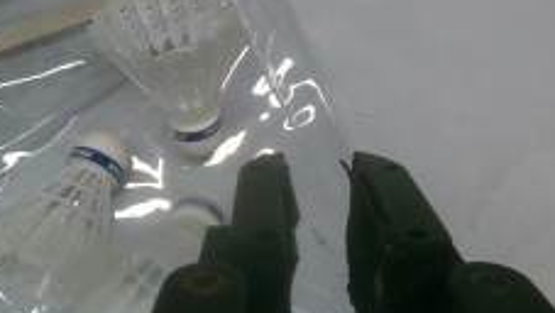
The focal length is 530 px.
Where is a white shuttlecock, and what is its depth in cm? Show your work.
Position in the image: (167, 33)
Edges: (142, 89), (235, 14)
Size in the image = √((235 − 142)² + (89 − 14)²) = 119 px
True size ≈ 5.0 cm
Depth = focal length × true size / size in the image = 530 × 5.0 / 119 = 22.3 cm
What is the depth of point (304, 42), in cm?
30.1
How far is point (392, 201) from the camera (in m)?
0.09
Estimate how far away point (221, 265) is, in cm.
7.6
